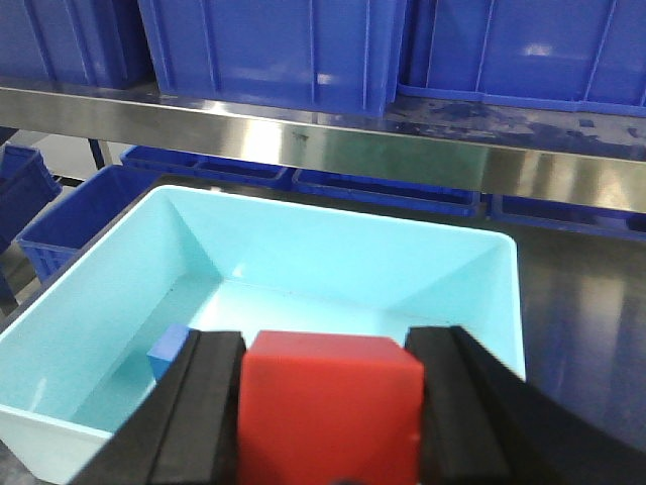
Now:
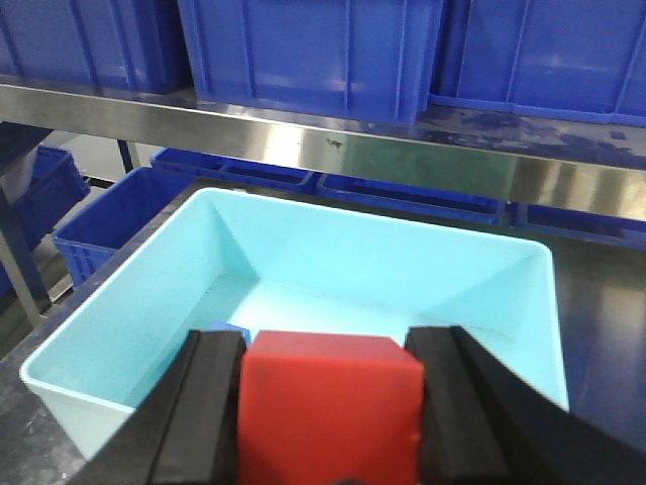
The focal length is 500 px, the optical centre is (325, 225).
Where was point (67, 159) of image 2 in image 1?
[35, 158]
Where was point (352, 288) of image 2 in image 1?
[319, 285]
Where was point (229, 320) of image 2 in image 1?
[192, 322]
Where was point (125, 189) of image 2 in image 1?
[94, 188]
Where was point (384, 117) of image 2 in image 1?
[351, 109]
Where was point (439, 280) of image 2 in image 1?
[406, 274]
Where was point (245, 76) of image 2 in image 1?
[208, 69]
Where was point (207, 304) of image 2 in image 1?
[169, 306]
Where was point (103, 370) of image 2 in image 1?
[52, 379]
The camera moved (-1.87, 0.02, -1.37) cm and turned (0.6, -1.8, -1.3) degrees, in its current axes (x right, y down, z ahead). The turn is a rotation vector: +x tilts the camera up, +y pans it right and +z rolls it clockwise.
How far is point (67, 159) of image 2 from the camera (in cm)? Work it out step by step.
Same point in image 1: (35, 158)
Lens distortion: small
Without the rotation = (35, 158) rotated by (-0.6, 1.8, 1.3) degrees = (58, 158)
Parallax in x = 58 - 67 = -9 px, too small to triangulate
Depth ≈ 147.0 cm
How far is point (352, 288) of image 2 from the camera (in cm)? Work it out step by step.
Same point in image 1: (319, 285)
Lens distortion: small
Without the rotation = (319, 285) rotated by (-0.6, 1.8, 1.3) degrees = (333, 290)
Parallax in x = 333 - 352 = -19 px
Pixels from centre = 333 - 325 = 8 px
Depth = (focal length * move right - pixels from centre * move ahead) / parallax = (500 * (-1.87) - 8 * (-1.37)) / (-19) = (-935 - (-10.96)) / (-19) = -924.04 / (-19) = 48.6 cm
